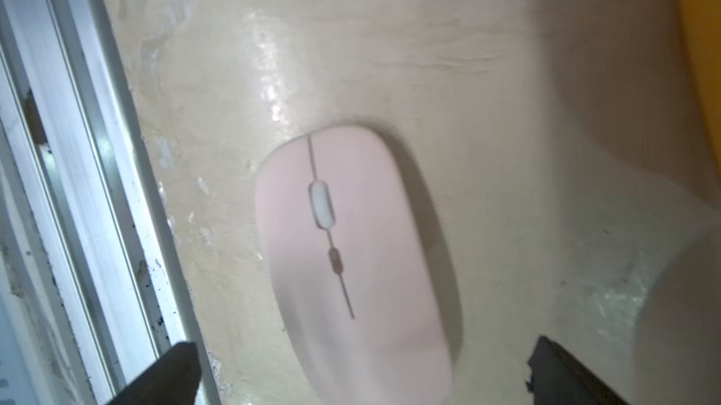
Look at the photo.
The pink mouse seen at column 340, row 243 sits 1.7 inches from the gripper's fingertips.
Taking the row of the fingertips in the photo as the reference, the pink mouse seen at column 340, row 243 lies above it.
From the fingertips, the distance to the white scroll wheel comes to 2.3 inches.
